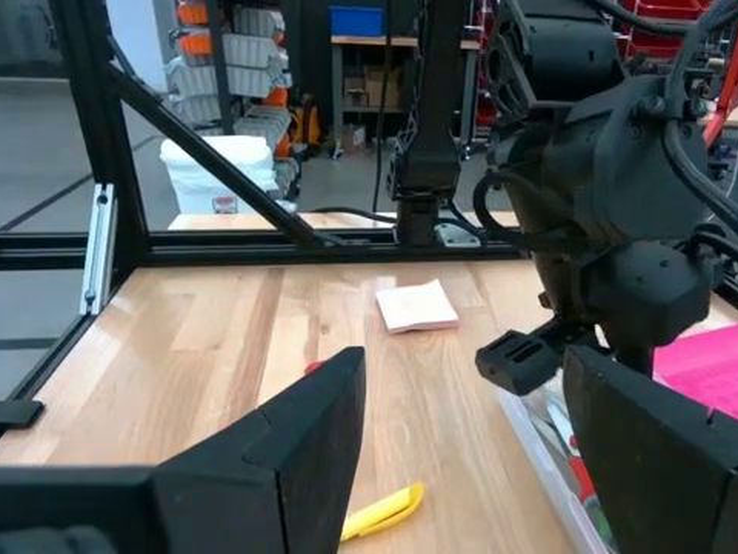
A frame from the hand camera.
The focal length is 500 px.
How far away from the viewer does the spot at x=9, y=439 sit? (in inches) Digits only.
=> 15.4
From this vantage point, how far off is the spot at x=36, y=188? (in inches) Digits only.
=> 130.5
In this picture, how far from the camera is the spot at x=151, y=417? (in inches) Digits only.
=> 16.1
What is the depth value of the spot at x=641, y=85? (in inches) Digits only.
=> 8.5
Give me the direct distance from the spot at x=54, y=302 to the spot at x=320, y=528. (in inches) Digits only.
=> 97.9
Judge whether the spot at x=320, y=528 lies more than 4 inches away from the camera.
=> No.
